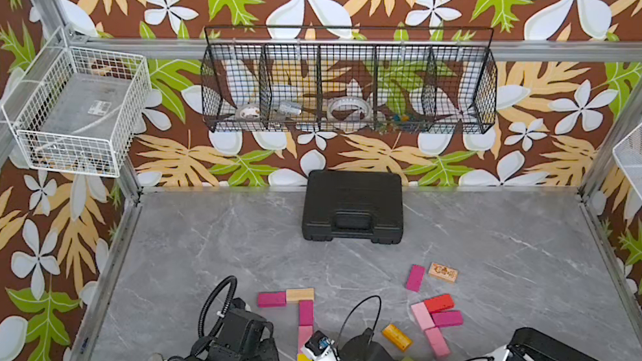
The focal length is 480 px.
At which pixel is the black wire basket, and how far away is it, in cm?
(286, 78), 100.8 cm
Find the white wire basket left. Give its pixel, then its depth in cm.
(71, 109), 86.4 cm
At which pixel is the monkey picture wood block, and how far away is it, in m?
(438, 270), 1.059 m
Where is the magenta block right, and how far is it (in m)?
(440, 318), 1.026 m
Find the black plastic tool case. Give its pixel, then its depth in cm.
(380, 194), 116.9 cm
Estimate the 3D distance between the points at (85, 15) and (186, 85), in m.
0.217
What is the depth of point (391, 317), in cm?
100.0
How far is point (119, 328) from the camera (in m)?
0.981
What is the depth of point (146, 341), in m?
0.971
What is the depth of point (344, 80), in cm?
98.8
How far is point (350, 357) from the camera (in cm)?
73.3
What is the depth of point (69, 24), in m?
0.918
